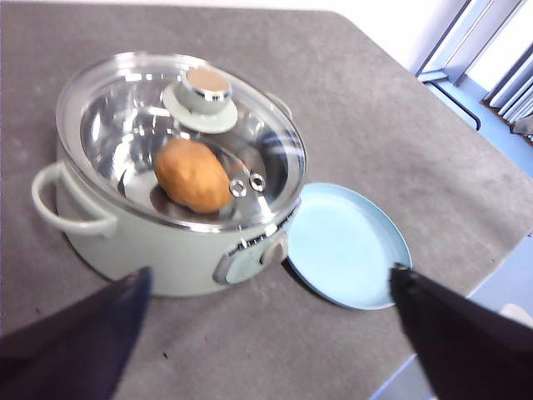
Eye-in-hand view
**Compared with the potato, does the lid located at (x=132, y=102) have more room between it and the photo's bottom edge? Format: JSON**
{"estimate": "yes"}

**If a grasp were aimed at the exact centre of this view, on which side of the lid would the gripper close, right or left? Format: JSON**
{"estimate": "right"}

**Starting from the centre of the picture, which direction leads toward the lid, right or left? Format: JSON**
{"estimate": "left"}

